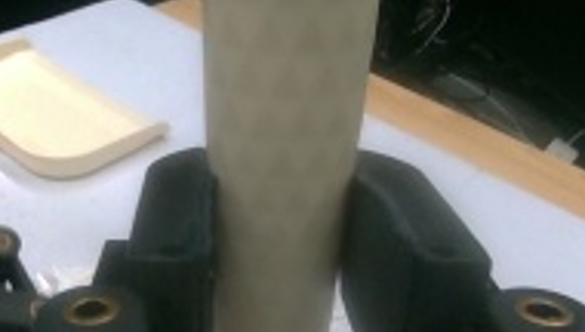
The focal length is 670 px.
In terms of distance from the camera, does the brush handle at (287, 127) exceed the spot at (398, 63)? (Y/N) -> N
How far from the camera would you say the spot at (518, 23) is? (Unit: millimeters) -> I'd say 1951 mm.
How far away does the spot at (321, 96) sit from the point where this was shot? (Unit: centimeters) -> The depth is 8.3 cm.
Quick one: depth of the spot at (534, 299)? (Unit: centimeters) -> That's 7.7 cm.
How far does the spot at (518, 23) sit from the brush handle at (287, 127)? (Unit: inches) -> 79.0 in or so.
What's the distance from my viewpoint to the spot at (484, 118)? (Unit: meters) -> Depth: 1.852 m.
